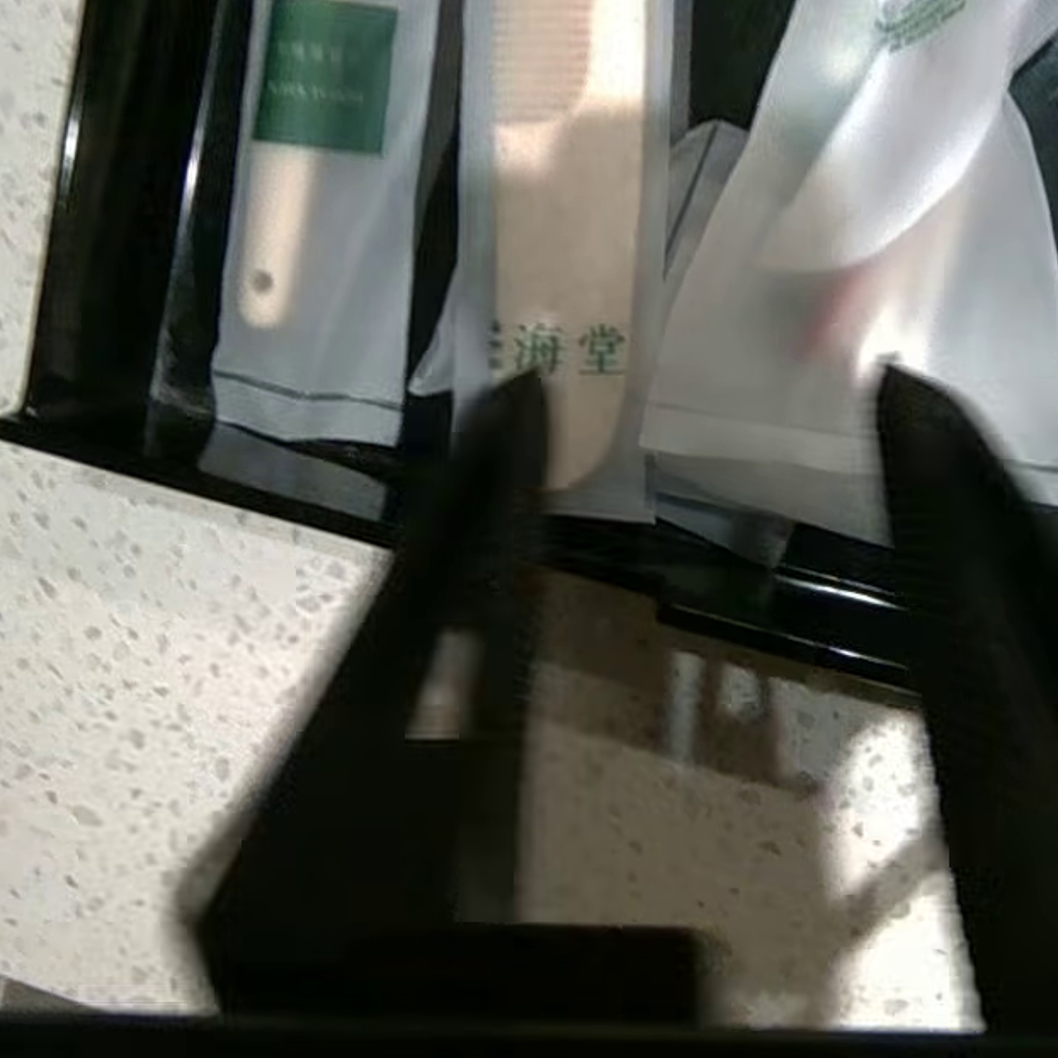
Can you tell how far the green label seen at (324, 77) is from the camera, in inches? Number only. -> 8
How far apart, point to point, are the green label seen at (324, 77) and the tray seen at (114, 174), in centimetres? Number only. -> 5
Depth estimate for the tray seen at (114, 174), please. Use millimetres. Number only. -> 216
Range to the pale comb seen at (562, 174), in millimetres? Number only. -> 199
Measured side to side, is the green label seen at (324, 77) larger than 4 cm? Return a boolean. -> false
